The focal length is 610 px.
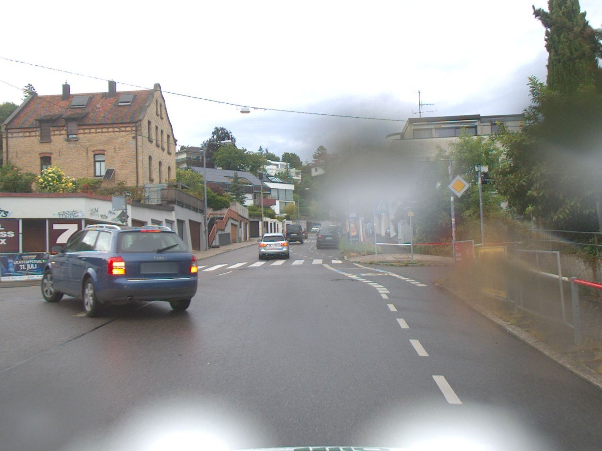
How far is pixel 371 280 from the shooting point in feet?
57.7

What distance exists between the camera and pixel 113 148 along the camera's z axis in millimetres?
51835

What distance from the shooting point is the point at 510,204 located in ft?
47.1

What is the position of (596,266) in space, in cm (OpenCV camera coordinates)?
(563, 75, 1150)

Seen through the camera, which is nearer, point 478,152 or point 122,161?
point 478,152

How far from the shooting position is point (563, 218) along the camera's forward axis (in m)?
12.4

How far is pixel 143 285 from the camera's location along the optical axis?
30.4ft

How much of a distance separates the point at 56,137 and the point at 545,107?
4773cm

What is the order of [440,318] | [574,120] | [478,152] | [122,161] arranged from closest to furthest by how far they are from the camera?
[440,318] → [574,120] → [478,152] → [122,161]

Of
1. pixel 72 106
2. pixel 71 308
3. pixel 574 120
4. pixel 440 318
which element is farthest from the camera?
pixel 72 106

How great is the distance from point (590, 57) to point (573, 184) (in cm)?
418

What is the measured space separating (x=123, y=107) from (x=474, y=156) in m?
33.5

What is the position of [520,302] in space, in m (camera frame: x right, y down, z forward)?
(3.66, 1.23, 10.07)

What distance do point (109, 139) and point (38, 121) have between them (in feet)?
20.7

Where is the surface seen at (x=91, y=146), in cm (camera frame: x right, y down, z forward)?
(-1779, -646, 5195)

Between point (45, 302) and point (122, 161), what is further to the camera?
point (122, 161)

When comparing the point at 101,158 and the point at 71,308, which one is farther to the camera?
the point at 101,158

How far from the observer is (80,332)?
8749 mm

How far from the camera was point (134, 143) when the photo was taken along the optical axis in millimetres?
51753

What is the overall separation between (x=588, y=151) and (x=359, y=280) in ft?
24.7

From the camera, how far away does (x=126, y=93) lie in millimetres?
57310

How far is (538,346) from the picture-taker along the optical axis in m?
7.82

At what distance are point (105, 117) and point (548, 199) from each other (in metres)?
46.9
